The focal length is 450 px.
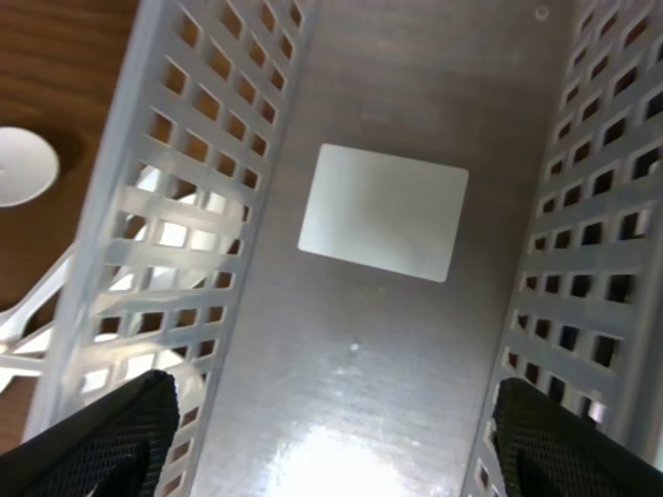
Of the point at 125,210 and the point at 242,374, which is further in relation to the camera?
the point at 242,374

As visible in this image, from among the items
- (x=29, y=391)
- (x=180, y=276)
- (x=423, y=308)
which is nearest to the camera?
(x=180, y=276)

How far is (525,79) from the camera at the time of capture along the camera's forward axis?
0.174 metres

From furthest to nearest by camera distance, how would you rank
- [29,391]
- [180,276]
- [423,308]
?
1. [29,391]
2. [423,308]
3. [180,276]

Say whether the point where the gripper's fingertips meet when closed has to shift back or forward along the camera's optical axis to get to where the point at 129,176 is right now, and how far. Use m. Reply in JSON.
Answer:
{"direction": "forward", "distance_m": 0.018}

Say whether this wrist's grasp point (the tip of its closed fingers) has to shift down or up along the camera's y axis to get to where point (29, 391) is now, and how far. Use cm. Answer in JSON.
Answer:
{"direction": "down", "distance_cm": 3.1}

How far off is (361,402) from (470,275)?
0.215ft

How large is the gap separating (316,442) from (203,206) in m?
0.102

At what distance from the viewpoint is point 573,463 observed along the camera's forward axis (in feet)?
0.218

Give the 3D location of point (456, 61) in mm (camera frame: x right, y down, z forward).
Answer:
(50, -76, 180)

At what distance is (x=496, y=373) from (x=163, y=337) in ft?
0.389

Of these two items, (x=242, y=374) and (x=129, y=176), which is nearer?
(x=129, y=176)

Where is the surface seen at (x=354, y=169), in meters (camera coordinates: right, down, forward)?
(0.009, -0.033, 0.183)

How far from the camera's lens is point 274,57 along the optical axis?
0.167 m

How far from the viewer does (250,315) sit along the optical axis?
0.613 ft

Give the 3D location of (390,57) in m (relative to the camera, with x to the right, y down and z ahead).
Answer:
(0.024, -0.079, 0.185)

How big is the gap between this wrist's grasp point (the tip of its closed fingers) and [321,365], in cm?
8.6

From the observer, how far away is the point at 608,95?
0.437 feet

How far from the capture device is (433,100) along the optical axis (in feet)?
0.591

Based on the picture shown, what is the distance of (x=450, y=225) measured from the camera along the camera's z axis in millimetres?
175

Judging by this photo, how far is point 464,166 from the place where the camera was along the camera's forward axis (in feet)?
0.577

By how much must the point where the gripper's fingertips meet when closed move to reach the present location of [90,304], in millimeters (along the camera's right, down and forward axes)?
(-60, -21, 16)

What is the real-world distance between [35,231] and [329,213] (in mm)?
140

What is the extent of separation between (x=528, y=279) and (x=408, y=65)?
0.097 meters

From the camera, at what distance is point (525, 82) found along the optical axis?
174 millimetres

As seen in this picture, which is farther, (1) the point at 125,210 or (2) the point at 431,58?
(2) the point at 431,58

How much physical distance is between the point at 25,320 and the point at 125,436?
6.37 inches
